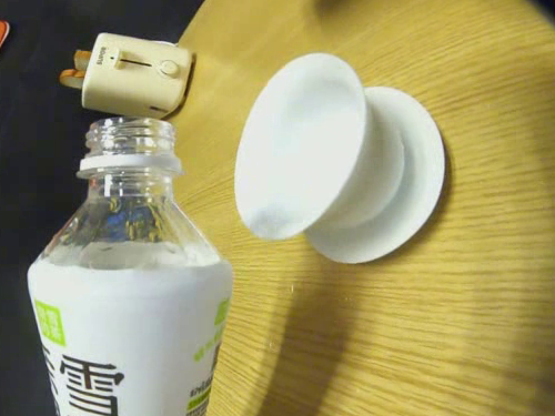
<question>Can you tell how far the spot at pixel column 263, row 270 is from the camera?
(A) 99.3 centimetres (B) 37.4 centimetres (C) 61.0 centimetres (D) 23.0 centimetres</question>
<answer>D</answer>
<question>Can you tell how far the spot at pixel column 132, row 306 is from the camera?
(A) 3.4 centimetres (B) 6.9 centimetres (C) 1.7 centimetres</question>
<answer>B</answer>
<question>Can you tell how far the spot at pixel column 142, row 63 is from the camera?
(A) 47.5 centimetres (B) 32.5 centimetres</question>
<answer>A</answer>
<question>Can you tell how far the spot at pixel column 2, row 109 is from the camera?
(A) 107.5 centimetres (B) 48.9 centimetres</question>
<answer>B</answer>
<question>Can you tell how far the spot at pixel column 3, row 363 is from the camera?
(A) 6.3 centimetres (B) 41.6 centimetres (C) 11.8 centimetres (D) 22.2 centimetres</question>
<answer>B</answer>
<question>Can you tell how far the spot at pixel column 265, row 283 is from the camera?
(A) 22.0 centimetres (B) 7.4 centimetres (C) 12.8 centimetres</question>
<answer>A</answer>
